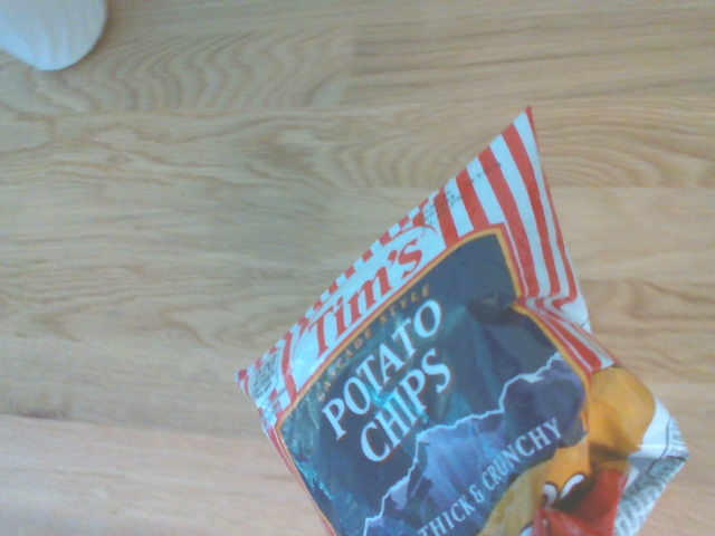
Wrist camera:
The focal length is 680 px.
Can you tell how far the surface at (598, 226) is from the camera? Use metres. 0.348 metres
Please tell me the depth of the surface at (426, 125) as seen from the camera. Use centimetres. 37.8 centimetres
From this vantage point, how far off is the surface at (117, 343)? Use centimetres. 40.5 centimetres
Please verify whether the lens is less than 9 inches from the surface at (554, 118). no
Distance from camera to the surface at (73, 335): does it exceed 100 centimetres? no
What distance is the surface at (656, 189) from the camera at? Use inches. 13.6 inches
